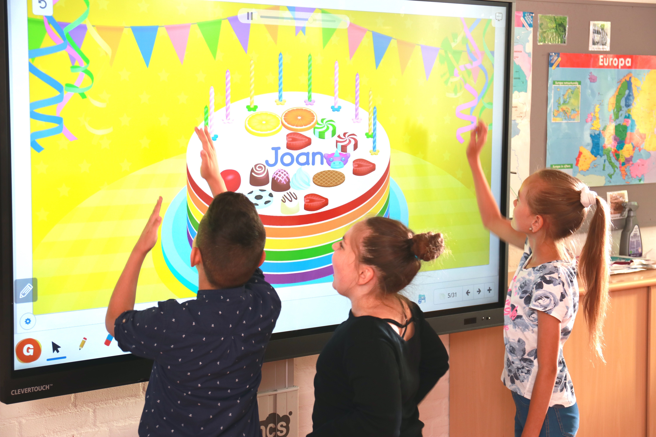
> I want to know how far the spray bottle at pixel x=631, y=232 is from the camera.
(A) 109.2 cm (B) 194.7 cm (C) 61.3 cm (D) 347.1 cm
D
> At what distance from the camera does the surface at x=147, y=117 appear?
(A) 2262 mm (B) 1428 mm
A
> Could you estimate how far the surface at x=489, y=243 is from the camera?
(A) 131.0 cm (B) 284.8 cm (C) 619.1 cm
B
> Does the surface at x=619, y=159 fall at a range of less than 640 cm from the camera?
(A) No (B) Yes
B
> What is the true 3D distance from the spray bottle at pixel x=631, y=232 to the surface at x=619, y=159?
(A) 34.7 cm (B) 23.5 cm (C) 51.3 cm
A
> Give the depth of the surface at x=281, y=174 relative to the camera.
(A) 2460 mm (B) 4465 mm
A
